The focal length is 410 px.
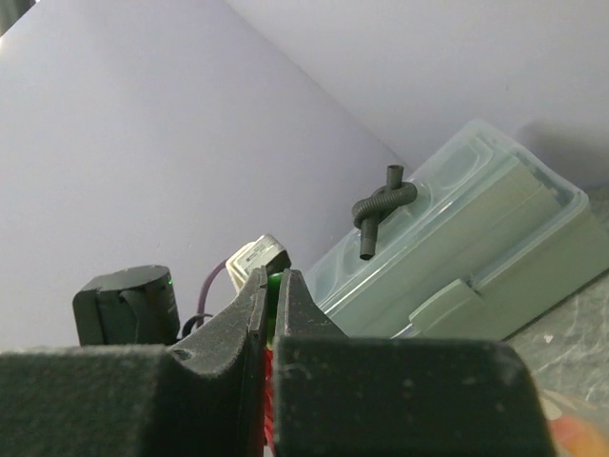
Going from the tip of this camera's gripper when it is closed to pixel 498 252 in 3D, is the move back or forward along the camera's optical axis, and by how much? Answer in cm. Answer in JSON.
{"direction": "forward", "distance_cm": 38.1}

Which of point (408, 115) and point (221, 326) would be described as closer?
point (221, 326)

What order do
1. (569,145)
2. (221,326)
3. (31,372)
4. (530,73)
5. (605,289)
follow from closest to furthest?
(31,372) → (221,326) → (605,289) → (530,73) → (569,145)

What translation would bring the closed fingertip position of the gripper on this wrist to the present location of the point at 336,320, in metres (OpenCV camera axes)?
(0.055, 0.116, 0.454)

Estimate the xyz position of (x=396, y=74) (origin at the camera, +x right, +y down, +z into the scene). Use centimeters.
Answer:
(15.8, -26.5, 71.1)

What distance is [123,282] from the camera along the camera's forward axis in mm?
301

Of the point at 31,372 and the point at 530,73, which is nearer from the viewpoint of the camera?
the point at 31,372

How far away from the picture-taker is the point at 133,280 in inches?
11.88

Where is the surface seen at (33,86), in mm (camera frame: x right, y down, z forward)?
(-459, -241, 683)

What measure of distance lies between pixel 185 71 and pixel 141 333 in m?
0.606

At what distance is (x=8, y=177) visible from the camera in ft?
2.161

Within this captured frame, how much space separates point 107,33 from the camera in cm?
72.7

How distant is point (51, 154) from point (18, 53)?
18.1 cm

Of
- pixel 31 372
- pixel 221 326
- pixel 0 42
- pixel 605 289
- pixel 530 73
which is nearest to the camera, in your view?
pixel 31 372

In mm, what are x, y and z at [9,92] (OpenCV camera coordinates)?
(-492, -226, 670)

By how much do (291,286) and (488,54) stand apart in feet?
1.937

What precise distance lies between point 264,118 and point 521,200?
491mm

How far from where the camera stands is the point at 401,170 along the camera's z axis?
607mm

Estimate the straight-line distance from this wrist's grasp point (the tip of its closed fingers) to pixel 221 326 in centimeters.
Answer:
5.9

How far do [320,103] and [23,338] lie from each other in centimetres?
67.7

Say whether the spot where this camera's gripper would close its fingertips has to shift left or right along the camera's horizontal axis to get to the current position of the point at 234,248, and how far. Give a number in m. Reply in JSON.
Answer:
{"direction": "left", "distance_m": 0.120}

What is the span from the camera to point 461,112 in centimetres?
69.5

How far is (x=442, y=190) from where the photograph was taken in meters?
0.547

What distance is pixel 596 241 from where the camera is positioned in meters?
0.503

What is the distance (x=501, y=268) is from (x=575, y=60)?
27.5 cm

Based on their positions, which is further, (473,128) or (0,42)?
(0,42)

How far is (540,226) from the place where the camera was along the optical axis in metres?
0.501
